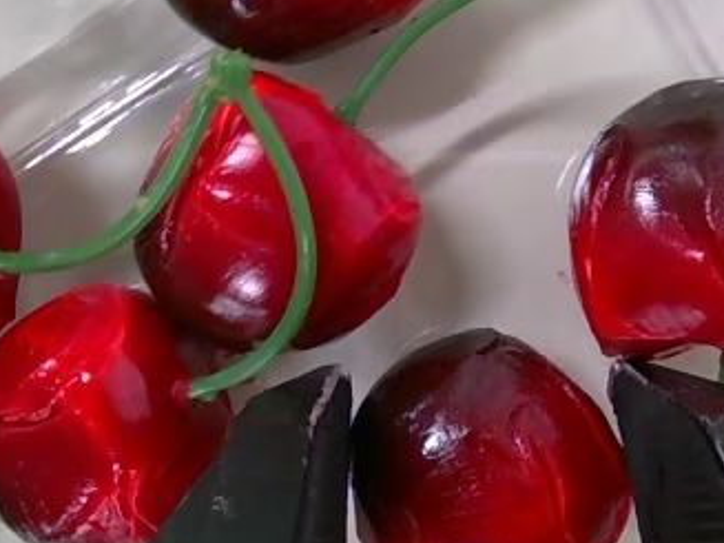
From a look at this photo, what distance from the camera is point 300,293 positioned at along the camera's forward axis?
0.09 meters

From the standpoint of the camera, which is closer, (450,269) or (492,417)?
(492,417)

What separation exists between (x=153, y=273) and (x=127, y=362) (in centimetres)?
1.0

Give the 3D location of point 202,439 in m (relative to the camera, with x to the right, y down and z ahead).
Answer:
(-0.018, 0.020, 0.100)

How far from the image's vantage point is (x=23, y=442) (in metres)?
0.10

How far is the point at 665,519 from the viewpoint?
8.3cm

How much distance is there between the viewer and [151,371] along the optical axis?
0.324 feet

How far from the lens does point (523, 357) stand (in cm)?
9.4

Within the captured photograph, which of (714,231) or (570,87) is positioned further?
(570,87)

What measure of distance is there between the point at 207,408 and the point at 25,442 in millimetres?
20

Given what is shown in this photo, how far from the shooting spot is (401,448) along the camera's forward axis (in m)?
0.09

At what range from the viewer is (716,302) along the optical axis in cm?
8.5

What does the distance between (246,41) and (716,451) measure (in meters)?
0.07

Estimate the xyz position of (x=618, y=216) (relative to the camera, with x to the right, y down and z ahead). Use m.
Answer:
(0.027, -0.006, 0.089)

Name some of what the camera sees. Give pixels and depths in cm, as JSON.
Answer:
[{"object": "dark red cherry", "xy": [488, 477], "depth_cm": 8.8}]

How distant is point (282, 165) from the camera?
92 millimetres

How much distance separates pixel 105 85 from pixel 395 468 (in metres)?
0.07

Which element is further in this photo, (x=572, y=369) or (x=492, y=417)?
(x=572, y=369)
